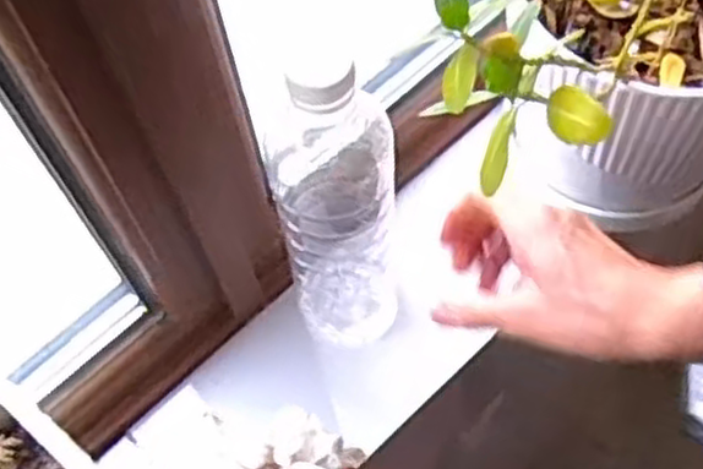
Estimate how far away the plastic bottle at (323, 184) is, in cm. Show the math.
Edge pixels: (330, 58), (335, 344)
Physical span ~ 15.6 cm
Span in pixels = sqrt((335 - 330)**2 + (344 - 58)**2) = 286 px
Focal length ~ 920 px
Distance from the camera = focal length * physical span / span in pixels = 920 * 15.6 / 286 = 50.2 cm
